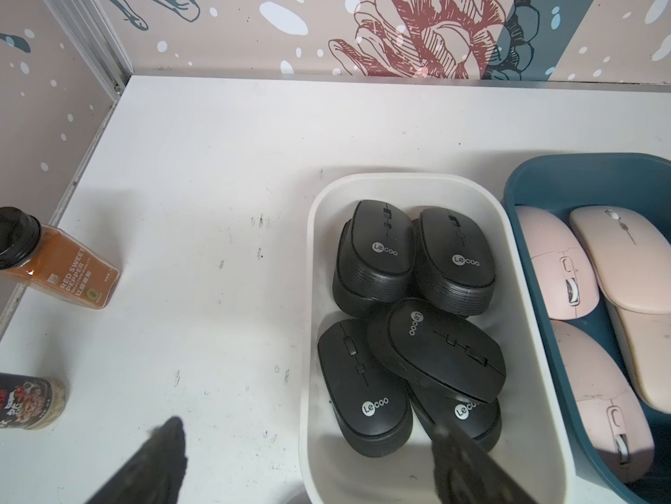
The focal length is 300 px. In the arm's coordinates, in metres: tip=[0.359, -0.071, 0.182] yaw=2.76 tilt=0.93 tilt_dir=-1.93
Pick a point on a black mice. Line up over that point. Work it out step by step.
Black mice: at (368, 394)
Spot straight below the gripper: (310, 424)
Error right in the picture ≈ 0.043 m
Error up in the picture ≈ 0.018 m
Picture right, in the arm's axes = (cos(yaw), sin(yaw)) = (cos(2.76), sin(2.76)) = (-0.928, 0.372)
Picture up, in the arm's axes = (-sin(yaw), cos(yaw)) = (-0.372, -0.928)
Move = error right × picture right + error up × picture up = 0.043 × (-0.928, 0.372) + 0.018 × (-0.372, -0.928) = (-0.047, -0.001) m
Goal = tip + move = (0.359, -0.071) + (-0.047, -0.001) = (0.312, -0.072) m
Length of the move = √((-0.047)² + (-0.001)²) = 0.047 m
Already lined up (within 0.02 m)? 0.047 ≥ 0.02, so no
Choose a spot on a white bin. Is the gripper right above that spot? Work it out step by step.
White bin: at (368, 494)
Spot straight below the gripper: (310, 424)
Error right in the picture ≈ 0.043 m
Error up in the picture ≈ -0.044 m
Picture right, in the arm's axes = (cos(yaw), sin(yaw)) = (cos(2.76), sin(2.76)) = (-0.928, 0.372)
Picture up, in the arm's axes = (-sin(yaw), cos(yaw)) = (-0.372, -0.928)
Move = error right × picture right + error up × picture up = 0.043 × (-0.928, 0.372) + (-0.044) × (-0.372, -0.928) = (-0.024, 0.057) m
Goal = tip + move = (0.359, -0.071) + (-0.024, 0.057) = (0.335, -0.014) m
Length of the move = √((-0.024)² + 0.057²) = 0.062 m
Lined up (within 0.02 m)? 0.062 ≥ 0.02, so no
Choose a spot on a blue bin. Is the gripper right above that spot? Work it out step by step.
Blue bin: at (657, 198)
Spot straight below the gripper: (310, 424)
Error right in the picture ≈ 0.312 m
Error up in the picture ≈ 0.166 m
Picture right, in the arm's axes = (cos(yaw), sin(yaw)) = (cos(2.76), sin(2.76)) = (-0.928, 0.372)
Picture up, in the arm's axes = (-sin(yaw), cos(yaw)) = (-0.372, -0.928)
Move = error right × picture right + error up × picture up = 0.312 × (-0.928, 0.372) + 0.166 × (-0.372, -0.928) = (-0.351, -0.038) m
Goal = tip + move = (0.359, -0.071) + (-0.351, -0.038) = (0.008, -0.109) m
Length of the move = √((-0.351)² + (-0.038)²) = 0.353 m
Lined up (within 0.02 m)? 0.353 ≥ 0.02, so no
